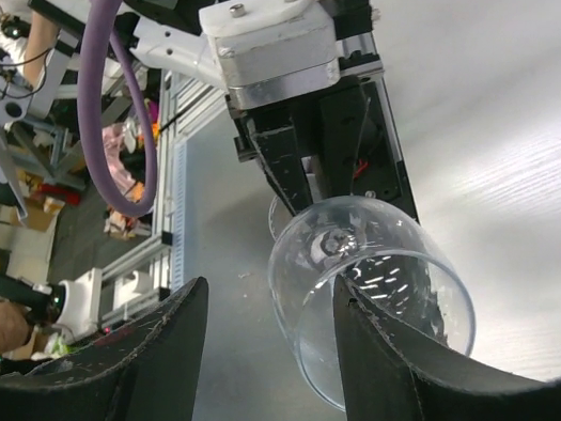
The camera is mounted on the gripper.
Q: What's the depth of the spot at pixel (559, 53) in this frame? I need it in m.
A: 0.429
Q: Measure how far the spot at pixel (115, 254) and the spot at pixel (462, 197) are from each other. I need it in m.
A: 2.595
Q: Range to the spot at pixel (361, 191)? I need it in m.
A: 0.538
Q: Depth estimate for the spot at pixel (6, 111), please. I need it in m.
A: 0.667
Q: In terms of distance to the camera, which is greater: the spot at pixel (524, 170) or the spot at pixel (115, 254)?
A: spot at pixel (115, 254)
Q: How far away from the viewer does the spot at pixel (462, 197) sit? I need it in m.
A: 0.456
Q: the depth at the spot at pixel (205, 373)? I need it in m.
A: 0.662
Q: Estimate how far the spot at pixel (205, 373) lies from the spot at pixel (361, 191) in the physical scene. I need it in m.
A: 0.384
